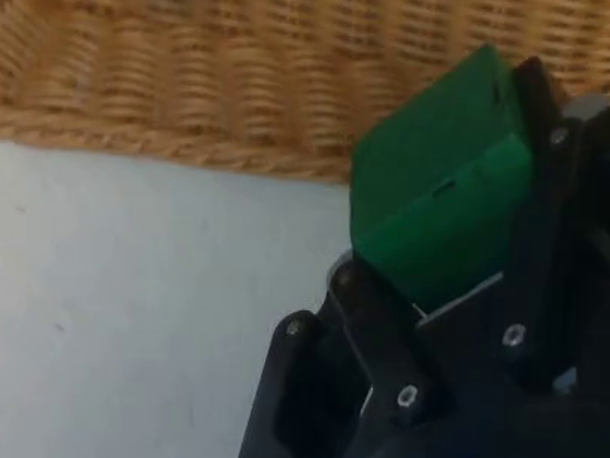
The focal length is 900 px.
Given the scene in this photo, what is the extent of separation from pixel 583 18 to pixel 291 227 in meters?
0.155

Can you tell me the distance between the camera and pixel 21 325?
0.454 m

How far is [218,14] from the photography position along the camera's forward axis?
34.9 cm

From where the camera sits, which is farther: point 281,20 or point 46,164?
point 46,164

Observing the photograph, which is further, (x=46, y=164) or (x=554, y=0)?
(x=46, y=164)

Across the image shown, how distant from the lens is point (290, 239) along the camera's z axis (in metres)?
0.422

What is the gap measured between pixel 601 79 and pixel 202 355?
23.5 cm

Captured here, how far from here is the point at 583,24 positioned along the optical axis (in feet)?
1.136

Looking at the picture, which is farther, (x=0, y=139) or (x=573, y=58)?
(x=573, y=58)

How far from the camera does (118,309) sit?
44.8cm

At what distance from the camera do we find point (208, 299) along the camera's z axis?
17.42 inches

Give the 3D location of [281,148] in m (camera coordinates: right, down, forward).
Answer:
(-0.008, -0.028, 0.321)

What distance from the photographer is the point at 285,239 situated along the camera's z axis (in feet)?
1.383

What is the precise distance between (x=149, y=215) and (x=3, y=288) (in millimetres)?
85

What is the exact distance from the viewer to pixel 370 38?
0.351 metres

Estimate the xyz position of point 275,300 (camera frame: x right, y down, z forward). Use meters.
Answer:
(-0.015, 0.035, 0.443)

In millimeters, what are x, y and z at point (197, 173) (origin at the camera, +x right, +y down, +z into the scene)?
(-47, -24, 403)

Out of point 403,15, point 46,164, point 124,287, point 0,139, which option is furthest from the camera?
point 124,287

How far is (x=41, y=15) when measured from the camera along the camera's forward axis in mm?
345

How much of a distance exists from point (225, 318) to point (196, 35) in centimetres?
15.4

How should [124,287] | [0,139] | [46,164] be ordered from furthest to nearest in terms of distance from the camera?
[124,287], [46,164], [0,139]

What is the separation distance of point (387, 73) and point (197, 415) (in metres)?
0.230

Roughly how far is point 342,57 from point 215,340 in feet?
0.564
